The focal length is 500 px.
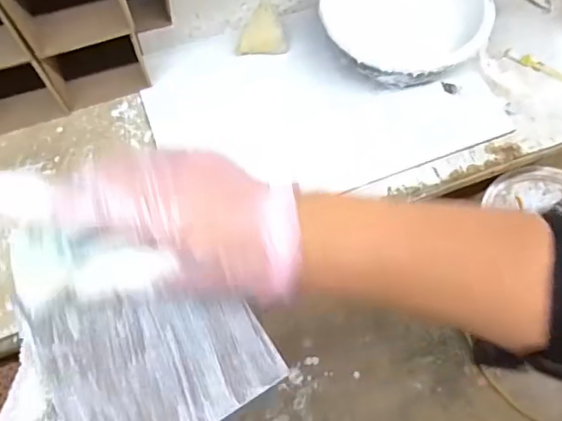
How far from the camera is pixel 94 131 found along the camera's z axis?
26.25 inches

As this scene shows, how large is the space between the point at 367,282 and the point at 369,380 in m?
1.045

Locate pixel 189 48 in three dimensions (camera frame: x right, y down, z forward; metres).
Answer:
(-0.130, -0.229, 0.708)

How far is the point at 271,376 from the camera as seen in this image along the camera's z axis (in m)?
0.274

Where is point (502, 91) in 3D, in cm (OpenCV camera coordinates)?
(30.8, -16.7, 68.7)

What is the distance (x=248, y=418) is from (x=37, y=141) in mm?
778

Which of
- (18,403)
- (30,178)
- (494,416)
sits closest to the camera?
(30,178)

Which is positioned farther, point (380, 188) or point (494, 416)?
point (494, 416)

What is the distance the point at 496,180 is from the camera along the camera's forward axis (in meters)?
1.078

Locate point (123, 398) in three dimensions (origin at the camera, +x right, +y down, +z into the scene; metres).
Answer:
(-0.077, 0.093, 0.252)

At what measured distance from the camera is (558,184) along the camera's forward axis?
42.76 inches

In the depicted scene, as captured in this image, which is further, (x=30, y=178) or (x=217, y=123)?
(x=217, y=123)

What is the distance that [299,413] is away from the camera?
116.9 cm

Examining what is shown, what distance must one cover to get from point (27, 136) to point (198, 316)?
0.501m

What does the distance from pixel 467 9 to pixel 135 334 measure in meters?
0.591

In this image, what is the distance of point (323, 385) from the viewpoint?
3.917 feet

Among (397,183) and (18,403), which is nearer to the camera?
(18,403)

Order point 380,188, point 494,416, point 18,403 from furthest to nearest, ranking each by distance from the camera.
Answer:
point 494,416 → point 380,188 → point 18,403

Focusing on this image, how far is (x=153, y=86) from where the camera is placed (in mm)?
685

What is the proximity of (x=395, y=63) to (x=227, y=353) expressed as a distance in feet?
1.532

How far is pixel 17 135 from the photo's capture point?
26.30 inches

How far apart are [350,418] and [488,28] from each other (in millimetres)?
892

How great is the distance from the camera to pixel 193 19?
0.751 metres
